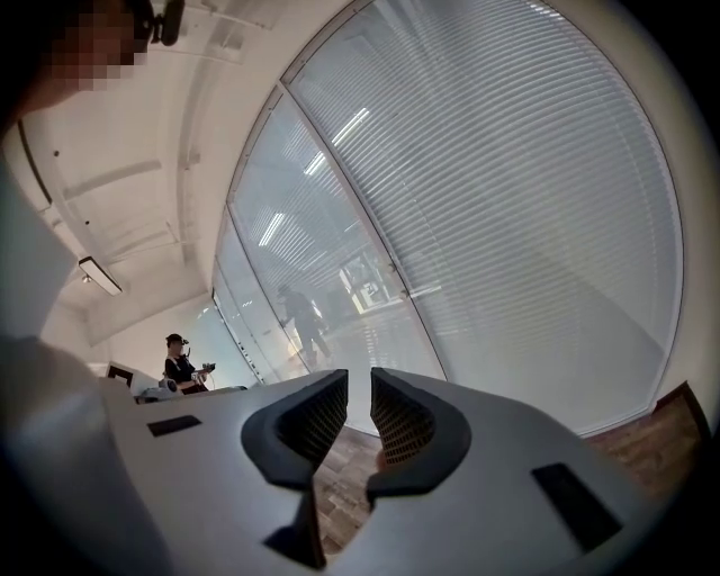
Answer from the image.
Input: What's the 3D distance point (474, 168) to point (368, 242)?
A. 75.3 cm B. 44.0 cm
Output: B.
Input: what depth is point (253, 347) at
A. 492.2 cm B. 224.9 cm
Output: B.
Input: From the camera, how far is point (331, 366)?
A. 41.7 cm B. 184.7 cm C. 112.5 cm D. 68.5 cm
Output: C.
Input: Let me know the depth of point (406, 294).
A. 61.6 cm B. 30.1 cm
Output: A.
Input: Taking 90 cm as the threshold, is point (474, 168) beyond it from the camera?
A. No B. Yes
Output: A.
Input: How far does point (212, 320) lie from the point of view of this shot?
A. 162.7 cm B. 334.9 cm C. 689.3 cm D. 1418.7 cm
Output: B.
